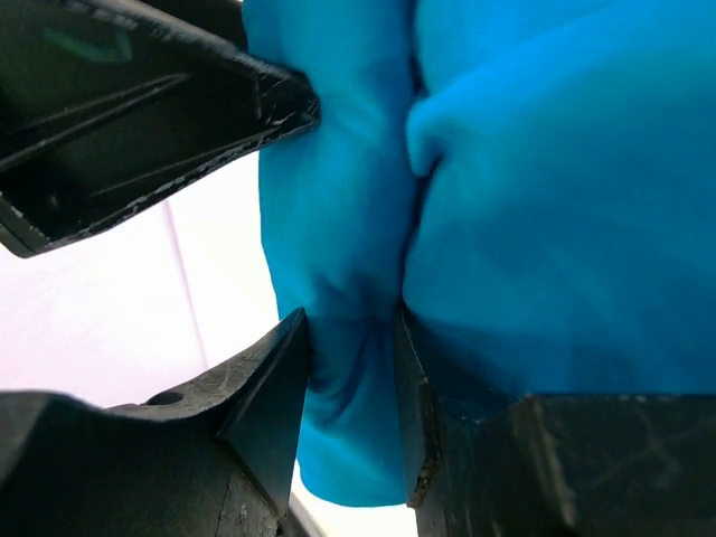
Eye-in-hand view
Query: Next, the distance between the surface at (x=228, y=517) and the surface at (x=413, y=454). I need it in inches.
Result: about 1.4 in
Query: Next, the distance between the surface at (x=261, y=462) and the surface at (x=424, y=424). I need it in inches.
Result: about 1.3 in
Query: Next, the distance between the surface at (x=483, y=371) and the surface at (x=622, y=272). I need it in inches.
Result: about 1.8 in
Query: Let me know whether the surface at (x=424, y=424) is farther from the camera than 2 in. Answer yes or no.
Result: yes
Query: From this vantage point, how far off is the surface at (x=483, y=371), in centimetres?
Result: about 11.3 cm
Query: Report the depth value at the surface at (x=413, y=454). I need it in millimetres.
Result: about 88 mm
